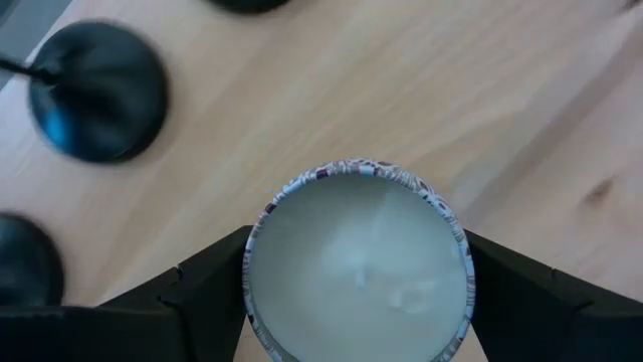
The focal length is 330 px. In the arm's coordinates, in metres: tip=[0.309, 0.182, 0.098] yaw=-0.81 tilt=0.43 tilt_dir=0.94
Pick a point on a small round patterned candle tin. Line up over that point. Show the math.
Small round patterned candle tin: at (357, 267)
Going straight down, the gripper lands at: (354, 240)
Gap right in the picture ~ 0.000 m
Gap up in the picture ~ -0.006 m
Picture right, in the arm's axes = (cos(yaw), sin(yaw)) = (cos(-0.81), sin(-0.81)) = (0.689, -0.724)
Picture up, in the arm's axes = (-sin(yaw), cos(yaw)) = (0.724, 0.689)
Move = gap right * picture right + gap up * picture up = 0.000 * (0.689, -0.724) + (-0.006) * (0.724, 0.689) = (-0.004, -0.004) m
Goal = tip + move = (0.309, 0.182) + (-0.004, -0.004) = (0.305, 0.178) m
Length of the move = sqrt((-0.004)**2 + (-0.004)**2) = 0.006 m
Lined up before the move (within 0.02 m)? 0.006 < 0.02, so yes
